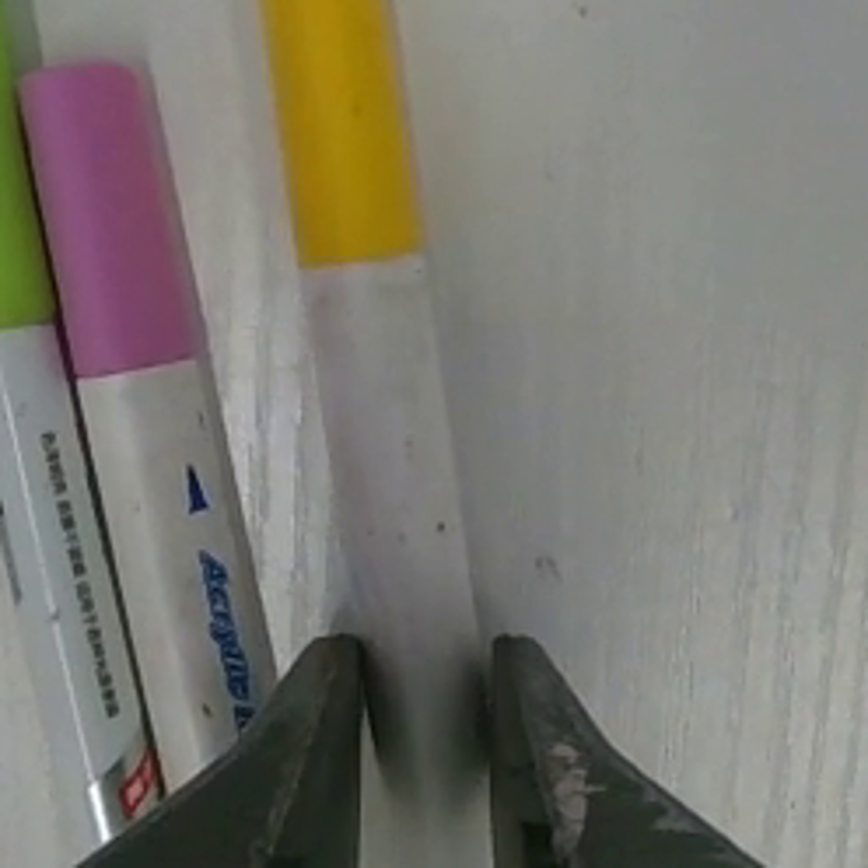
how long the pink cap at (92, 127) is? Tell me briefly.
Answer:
3.1 centimetres.
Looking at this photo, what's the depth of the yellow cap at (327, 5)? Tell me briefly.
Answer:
Maybe 13.2 centimetres.
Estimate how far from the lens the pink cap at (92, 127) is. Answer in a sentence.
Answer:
It's 13.5 centimetres away.
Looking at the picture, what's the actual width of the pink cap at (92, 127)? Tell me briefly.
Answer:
Around 1.3 centimetres across.
